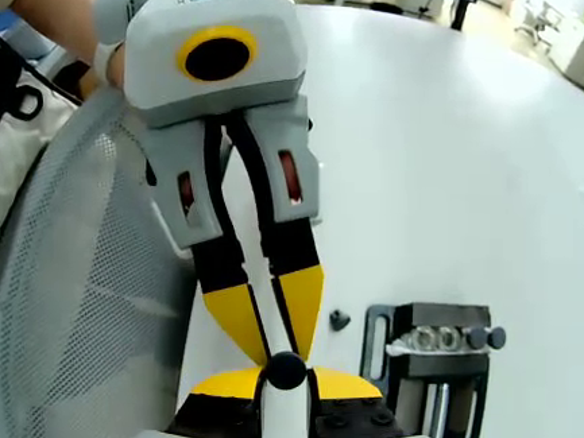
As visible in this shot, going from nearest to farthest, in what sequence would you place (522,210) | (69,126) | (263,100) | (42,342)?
(263,100) → (42,342) → (69,126) → (522,210)

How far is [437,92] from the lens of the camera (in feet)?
1.258

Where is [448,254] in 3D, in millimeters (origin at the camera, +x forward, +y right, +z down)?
(268, 164, 35)

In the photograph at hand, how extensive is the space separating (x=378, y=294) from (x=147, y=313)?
218 mm

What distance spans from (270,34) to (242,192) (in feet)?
0.744

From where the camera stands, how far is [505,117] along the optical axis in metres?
0.368

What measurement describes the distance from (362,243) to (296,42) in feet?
0.710

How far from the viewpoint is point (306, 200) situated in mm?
125

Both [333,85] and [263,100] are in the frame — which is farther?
[333,85]

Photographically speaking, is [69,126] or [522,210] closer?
[69,126]

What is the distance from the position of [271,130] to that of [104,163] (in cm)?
19.0

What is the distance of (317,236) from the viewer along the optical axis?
0.279 meters

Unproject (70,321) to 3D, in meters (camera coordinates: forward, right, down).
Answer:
(0.170, -0.177, 0.081)

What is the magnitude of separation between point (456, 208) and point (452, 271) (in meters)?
0.077

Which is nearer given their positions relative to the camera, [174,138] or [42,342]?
[174,138]

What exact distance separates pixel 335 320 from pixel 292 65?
20.2cm

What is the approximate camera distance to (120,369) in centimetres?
19.5

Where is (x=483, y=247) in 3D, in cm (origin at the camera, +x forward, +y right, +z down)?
(27.0, 21.6, 2.9)

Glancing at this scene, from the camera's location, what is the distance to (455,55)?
0.445m

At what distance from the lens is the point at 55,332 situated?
156mm

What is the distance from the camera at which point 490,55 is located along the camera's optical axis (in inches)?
18.38

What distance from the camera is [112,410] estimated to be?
17.4 cm

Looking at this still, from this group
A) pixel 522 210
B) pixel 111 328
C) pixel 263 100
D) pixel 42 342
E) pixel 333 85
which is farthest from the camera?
pixel 333 85
